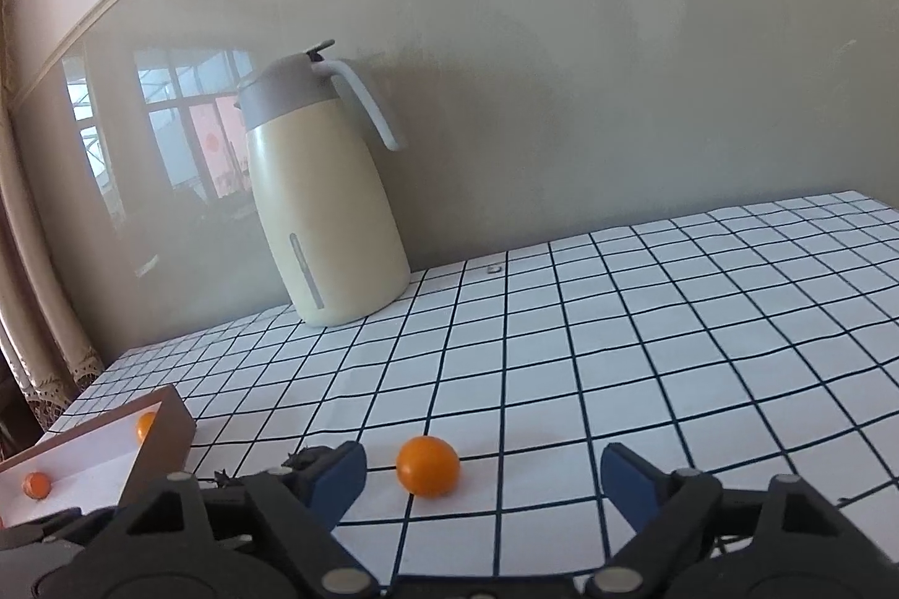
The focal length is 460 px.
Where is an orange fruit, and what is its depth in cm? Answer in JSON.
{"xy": [427, 465], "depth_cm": 21.1}
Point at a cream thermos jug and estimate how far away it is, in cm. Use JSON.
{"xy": [325, 211], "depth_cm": 39.1}
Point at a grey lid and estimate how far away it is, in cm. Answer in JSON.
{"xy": [286, 85], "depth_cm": 34.2}
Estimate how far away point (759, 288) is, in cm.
30.7
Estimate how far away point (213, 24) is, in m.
0.390
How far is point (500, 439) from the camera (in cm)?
24.9
